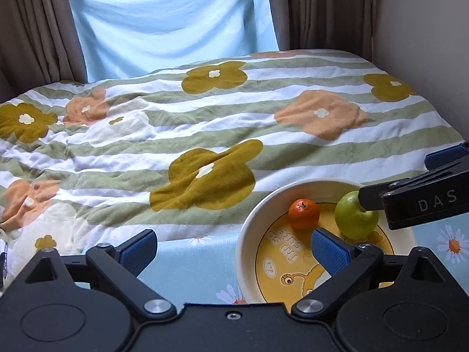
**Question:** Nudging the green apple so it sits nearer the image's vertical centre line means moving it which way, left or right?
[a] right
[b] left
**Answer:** [b] left

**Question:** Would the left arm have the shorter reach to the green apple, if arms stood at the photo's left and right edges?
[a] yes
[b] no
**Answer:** [b] no

